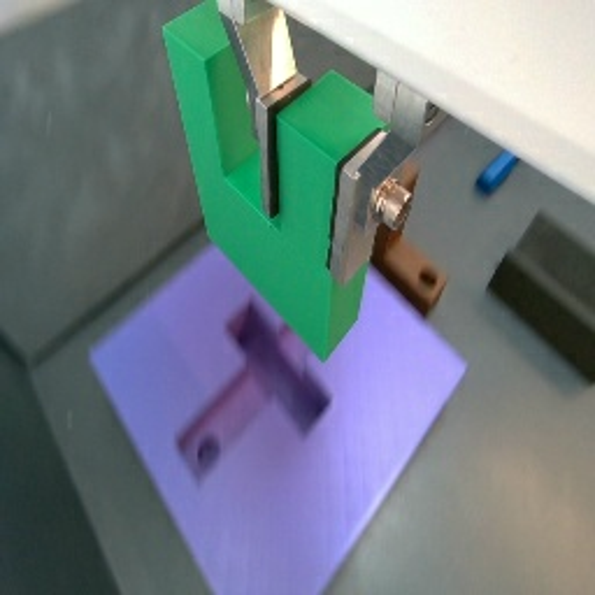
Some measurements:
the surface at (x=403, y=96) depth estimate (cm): 10
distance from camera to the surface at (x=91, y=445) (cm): 33
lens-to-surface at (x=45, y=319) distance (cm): 36
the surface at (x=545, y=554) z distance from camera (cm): 29
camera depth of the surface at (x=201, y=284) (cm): 34
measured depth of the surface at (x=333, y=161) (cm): 12
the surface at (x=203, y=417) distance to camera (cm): 30
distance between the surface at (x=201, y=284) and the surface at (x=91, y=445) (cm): 15
